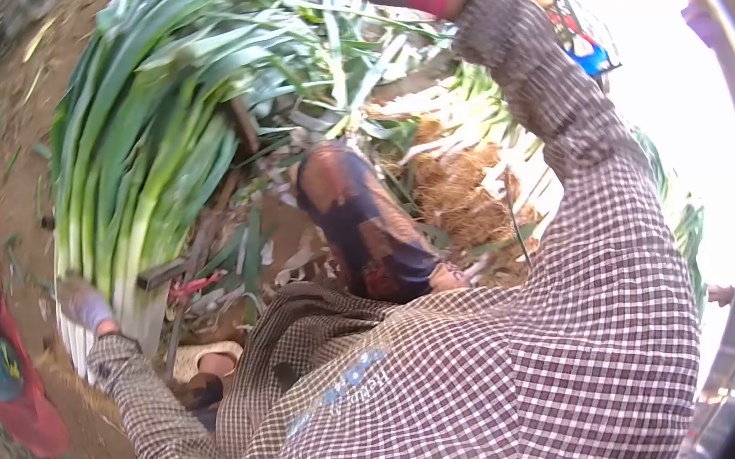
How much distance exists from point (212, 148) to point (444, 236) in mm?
715

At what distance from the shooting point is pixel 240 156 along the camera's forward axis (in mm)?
695

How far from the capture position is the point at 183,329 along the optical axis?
2.043 ft

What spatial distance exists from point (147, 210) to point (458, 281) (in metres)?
0.482

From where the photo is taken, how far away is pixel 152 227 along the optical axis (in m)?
0.336

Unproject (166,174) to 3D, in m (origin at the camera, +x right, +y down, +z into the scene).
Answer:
(-0.271, -0.076, 0.305)

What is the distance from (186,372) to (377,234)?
70.0cm

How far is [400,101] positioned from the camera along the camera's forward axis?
2.819ft

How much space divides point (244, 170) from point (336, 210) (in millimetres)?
487

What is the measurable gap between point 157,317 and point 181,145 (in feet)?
1.325

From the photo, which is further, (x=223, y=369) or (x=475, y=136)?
(x=475, y=136)

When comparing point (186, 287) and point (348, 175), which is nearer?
point (348, 175)

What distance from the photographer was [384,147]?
30.75 inches

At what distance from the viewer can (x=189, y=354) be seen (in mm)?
628

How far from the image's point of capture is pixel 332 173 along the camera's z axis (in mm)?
353

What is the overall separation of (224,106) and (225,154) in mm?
130

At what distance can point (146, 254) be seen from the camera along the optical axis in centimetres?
34.7

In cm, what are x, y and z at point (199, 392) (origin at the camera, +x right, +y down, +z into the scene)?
(-34.2, 34.1, 43.3)

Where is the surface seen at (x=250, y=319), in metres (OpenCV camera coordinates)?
(-0.343, 0.268, 0.748)

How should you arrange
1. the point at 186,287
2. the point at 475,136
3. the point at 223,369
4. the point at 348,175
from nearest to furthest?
1. the point at 348,175
2. the point at 186,287
3. the point at 223,369
4. the point at 475,136

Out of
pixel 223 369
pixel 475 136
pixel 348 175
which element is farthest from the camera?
pixel 475 136

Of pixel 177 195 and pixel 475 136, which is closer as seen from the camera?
pixel 177 195

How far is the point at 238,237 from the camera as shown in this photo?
72.8 cm
